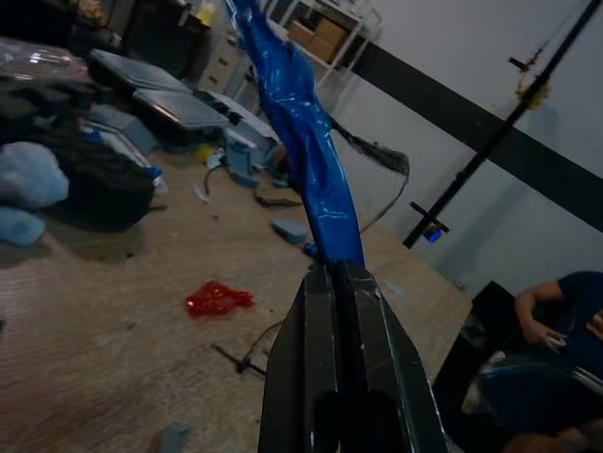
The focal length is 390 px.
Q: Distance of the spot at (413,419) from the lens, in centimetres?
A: 6.3 cm
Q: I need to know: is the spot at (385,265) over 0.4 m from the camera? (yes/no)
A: yes
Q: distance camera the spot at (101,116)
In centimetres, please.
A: 42.8 cm
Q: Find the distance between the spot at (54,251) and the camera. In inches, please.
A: 10.2 in
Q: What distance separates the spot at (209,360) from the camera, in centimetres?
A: 25.9 cm
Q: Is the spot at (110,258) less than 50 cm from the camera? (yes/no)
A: yes
